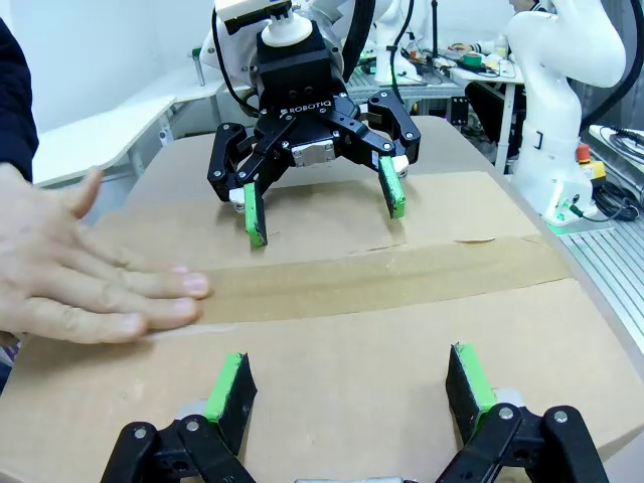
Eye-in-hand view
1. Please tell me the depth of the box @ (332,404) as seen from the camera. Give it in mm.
~139 mm
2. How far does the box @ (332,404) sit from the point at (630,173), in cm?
~99 cm
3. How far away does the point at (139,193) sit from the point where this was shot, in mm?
~546 mm
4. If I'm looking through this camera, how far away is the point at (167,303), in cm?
~19 cm
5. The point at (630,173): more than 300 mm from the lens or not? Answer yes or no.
yes
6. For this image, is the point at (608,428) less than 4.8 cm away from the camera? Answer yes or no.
no
